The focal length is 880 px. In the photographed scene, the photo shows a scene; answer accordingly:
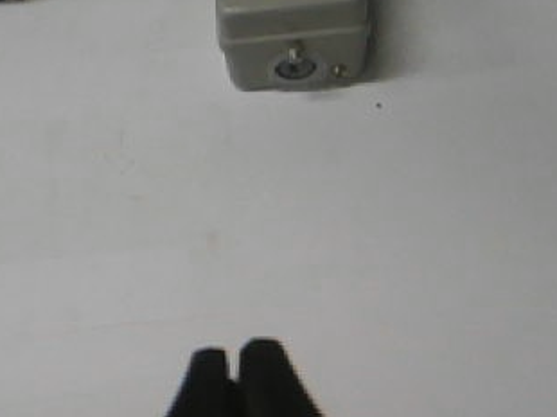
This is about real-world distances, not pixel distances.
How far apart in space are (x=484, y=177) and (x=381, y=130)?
0.04 meters

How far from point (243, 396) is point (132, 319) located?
23.1 centimetres

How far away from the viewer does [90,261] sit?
33.5 centimetres

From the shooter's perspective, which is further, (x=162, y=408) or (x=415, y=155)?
(x=415, y=155)

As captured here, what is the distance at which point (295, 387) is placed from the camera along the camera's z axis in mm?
100

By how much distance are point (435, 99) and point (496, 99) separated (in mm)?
24

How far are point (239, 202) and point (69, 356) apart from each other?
0.282 feet

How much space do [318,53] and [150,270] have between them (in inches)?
4.23

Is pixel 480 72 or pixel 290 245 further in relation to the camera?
pixel 480 72

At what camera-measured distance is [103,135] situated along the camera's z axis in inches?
14.30

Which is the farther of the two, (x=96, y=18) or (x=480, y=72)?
(x=96, y=18)

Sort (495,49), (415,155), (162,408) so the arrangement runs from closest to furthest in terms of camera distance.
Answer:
(162,408), (415,155), (495,49)

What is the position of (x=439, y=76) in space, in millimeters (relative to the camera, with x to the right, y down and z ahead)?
(66, -54, 367)

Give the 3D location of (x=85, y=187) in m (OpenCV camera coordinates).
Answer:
(-0.078, -0.008, 0.351)

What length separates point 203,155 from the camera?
1.165 ft

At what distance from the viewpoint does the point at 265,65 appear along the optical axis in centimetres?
35.3

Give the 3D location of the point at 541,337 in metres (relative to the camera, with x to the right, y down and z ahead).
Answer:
(0.089, 0.043, 0.309)

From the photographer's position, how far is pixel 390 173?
345mm

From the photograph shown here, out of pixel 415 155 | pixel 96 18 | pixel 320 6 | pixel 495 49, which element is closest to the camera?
pixel 320 6

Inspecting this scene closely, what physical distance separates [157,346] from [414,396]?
91mm

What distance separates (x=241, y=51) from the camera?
34.5 centimetres

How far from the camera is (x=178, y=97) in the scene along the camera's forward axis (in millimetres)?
370

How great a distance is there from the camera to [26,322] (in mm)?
324
